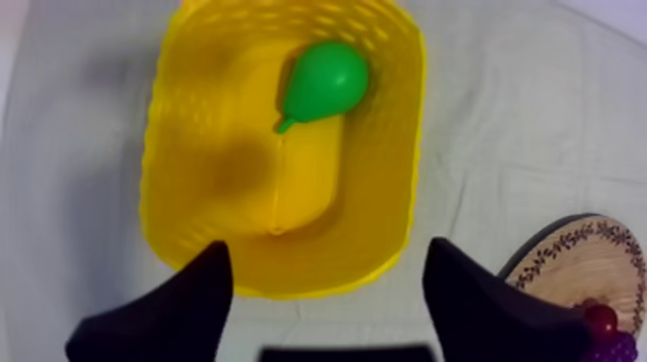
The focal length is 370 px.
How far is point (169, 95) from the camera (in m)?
0.25
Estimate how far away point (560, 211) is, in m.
0.38
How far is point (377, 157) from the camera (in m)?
0.31
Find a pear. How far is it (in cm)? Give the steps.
Position in the image: (327, 80)
Edge pixels: (286, 92), (368, 66)
Size in the image = √((368 - 286)² + (92 - 66)²) = 86 px
Physical size ≈ 7.2 cm
Depth = focal length · physical size / size in the image = 370 · 7.2 / 86 = 31.0 cm
